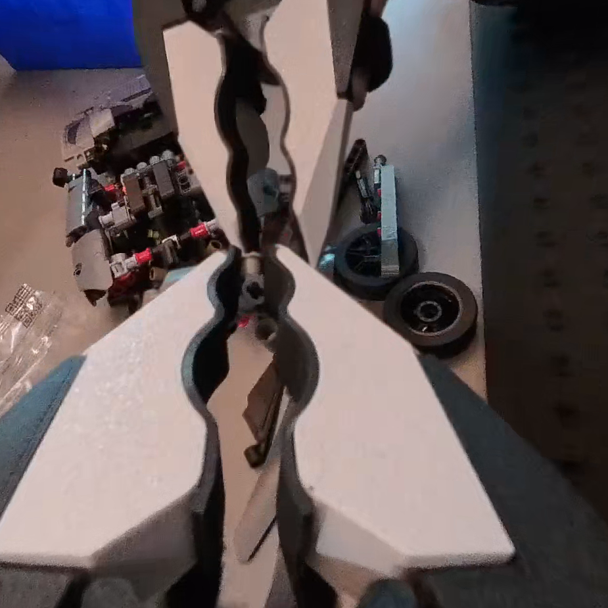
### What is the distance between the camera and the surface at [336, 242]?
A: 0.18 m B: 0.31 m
B

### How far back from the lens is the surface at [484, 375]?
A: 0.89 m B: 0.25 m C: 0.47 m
B

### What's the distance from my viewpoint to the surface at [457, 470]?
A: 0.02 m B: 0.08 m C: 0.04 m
B

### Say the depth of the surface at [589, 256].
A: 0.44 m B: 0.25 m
B

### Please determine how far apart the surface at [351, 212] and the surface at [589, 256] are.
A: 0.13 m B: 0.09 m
A

